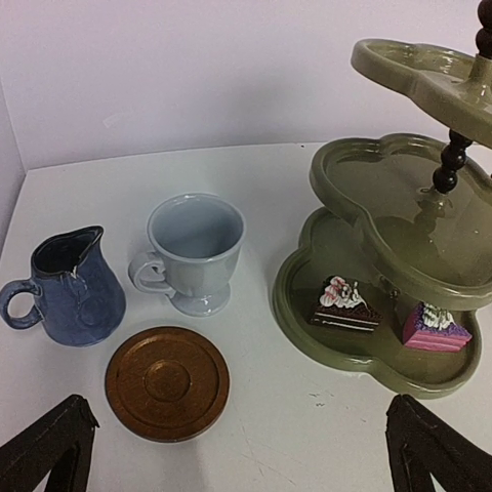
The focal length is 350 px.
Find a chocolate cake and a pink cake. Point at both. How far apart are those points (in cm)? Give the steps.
Chocolate cake: pixel (341, 308), depth ~ 32.7 cm
Pink cake: pixel (433, 330), depth ~ 30.6 cm
Difference across the image ~ 9.7 cm
Depth difference = 32.7 - 30.6 = 2.1 cm
Total distance = sqrt(difference across the image**2 + depth difference**2) = sqrt(9.7**2 + 2.1**2) = 9.9 cm
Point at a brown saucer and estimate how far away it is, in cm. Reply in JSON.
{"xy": [166, 374], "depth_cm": 28.8}
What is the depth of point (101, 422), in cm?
25.5
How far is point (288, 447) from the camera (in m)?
0.256
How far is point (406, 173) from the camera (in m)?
0.332
